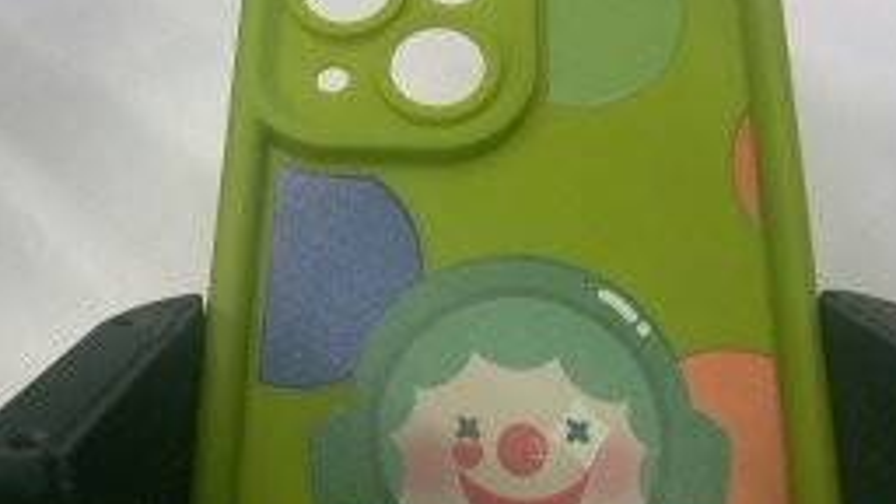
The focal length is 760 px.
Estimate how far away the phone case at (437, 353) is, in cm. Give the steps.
Physical size ≈ 6.9 cm
Opposite edges: (208, 353), (817, 353)
Apparent size = 817 - 208 = 609 px
Distance = focal length · physical size / apparent size = 760 · 6.9 / 609 = 8.6 cm
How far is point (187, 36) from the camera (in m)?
0.23
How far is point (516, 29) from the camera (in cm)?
9.5
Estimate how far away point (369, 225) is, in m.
0.09
